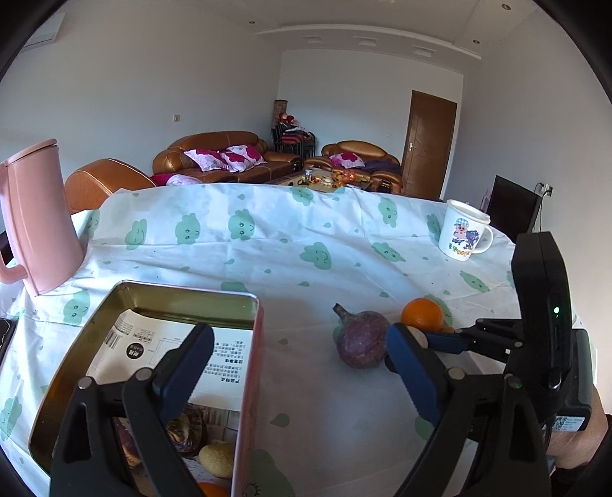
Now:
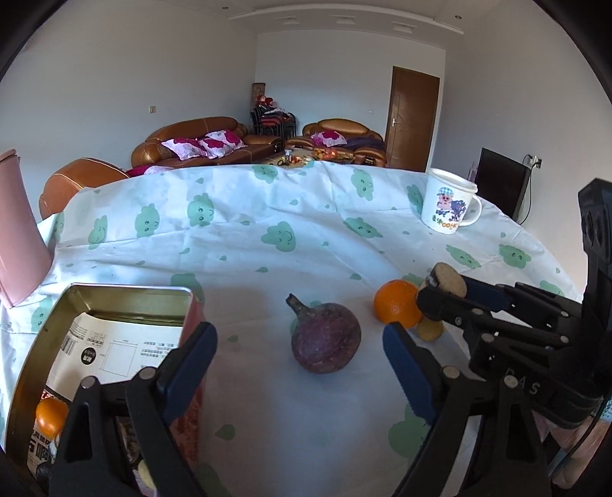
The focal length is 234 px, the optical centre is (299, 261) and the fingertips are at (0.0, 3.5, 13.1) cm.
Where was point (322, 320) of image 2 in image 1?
[363, 321]
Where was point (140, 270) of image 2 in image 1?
[186, 274]
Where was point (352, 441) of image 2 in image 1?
[387, 427]
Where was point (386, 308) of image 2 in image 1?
[413, 320]
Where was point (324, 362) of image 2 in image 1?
[366, 354]
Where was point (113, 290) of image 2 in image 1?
[167, 290]
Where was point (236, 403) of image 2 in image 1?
[289, 395]
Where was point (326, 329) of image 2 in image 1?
[367, 328]
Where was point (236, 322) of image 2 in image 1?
[286, 328]
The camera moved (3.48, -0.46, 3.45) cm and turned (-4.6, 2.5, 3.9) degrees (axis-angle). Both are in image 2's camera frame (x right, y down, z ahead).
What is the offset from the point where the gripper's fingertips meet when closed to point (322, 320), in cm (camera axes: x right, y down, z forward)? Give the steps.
Same point in image 1: (363, 321)
Lens distortion: too large to triangulate
Estimated depth ~ 14.4 cm
Right of the camera = (x - centre x) * depth / focal length = (322 - 299) * 14.4 / 234 = 1.4 cm
Down from the camera = (y - centre y) * depth / focal length = (320 - 261) * 14.4 / 234 = 3.6 cm
From the fingertips = (right, down, depth) - fingertips = (1.4, 3.6, 14.4) - (0.0, 3.5, 13.1) = (1.4, 0.1, 1.3) cm
Would closing now pinch that exact spot? maybe
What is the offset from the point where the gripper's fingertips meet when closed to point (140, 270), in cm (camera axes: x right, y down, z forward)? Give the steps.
Same point in image 1: (186, 274)
Lens distortion: too large to triangulate
Estimated depth ~ 22.2 cm
Right of the camera ~ -18.1 cm
Down from the camera ~ 1.0 cm
From the fingertips = (right, down, depth) - fingertips = (-18.1, 1.0, 22.2) - (0.0, 3.5, 13.1) = (-18.1, -2.5, 9.1) cm
Would closing now pinch that exact spot? no
